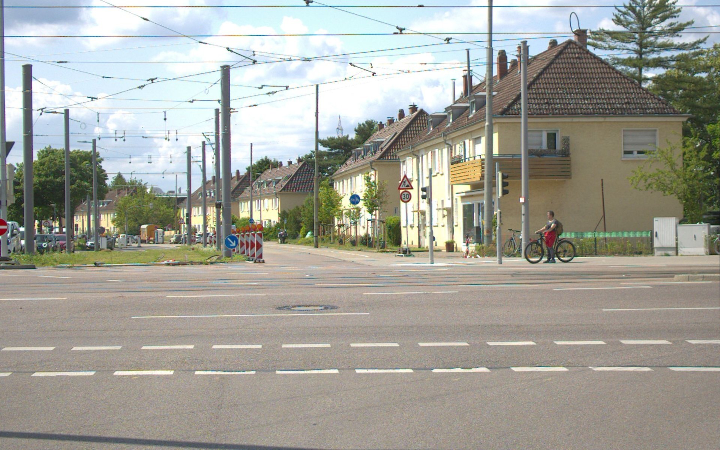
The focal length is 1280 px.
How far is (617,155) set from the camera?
5972cm

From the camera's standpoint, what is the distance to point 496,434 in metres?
8.58

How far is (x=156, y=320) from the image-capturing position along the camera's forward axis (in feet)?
52.0

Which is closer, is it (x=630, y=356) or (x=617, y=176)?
(x=630, y=356)

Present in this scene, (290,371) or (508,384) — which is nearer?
(508,384)

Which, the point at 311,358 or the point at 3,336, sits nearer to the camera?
the point at 311,358

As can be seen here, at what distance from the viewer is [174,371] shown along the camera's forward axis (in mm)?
11459

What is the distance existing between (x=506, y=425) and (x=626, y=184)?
52271 millimetres

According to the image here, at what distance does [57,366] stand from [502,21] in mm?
44347

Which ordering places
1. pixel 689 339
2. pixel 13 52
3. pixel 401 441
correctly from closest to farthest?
pixel 401 441
pixel 689 339
pixel 13 52

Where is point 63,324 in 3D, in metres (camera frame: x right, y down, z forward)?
(-3.54, 1.25, 15.46)

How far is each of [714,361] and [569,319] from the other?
3.47 m

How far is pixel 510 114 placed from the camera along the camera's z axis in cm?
5872

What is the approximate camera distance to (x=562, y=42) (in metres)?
67.9

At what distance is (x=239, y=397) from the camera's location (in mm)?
9981

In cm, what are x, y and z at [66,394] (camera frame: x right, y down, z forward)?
(-230, 136, 1015)

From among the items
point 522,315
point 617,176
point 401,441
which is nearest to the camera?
point 401,441

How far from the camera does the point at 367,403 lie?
9.78m

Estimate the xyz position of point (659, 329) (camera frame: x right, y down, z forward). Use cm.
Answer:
(342, 123, 1455)

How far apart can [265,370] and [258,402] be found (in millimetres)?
1781

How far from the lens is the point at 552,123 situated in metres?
59.3

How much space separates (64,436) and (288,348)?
488 cm

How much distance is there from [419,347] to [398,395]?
2.64 meters
